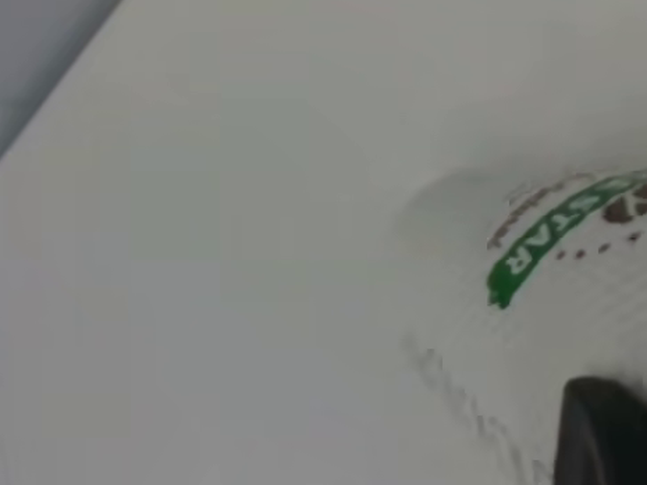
closer to camera: the spot at (592,92) or the spot at (290,285)?
(1) the spot at (592,92)
(2) the spot at (290,285)
Answer: (1) the spot at (592,92)
closer to camera: the spot at (443,52) or the spot at (219,116)?
(1) the spot at (443,52)
(2) the spot at (219,116)
Answer: (1) the spot at (443,52)
closer to camera: the spot at (422,452) or the spot at (61,425)?
(1) the spot at (422,452)
(2) the spot at (61,425)
Answer: (1) the spot at (422,452)
What's the camera's distance to the spot at (539,25)?
(1) 239 mm
(2) 152 mm
(3) 97 mm
Answer: (1) 239 mm
